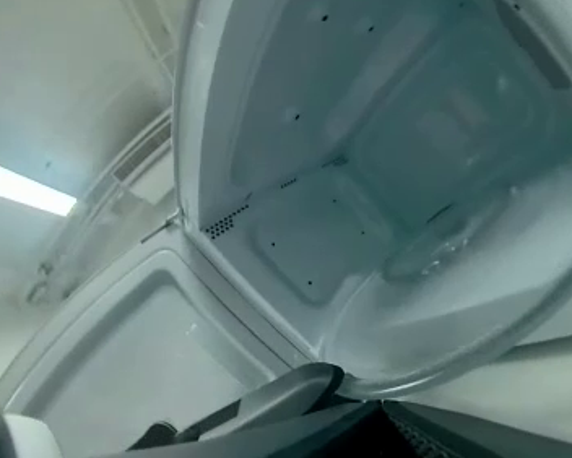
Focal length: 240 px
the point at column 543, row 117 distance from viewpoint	6.4 inches
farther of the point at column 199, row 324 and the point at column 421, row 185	The point at column 421, row 185
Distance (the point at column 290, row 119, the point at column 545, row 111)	10.7 inches
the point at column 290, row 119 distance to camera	10.2 inches
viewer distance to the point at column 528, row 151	7.3 inches
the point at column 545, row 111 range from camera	6.2 inches
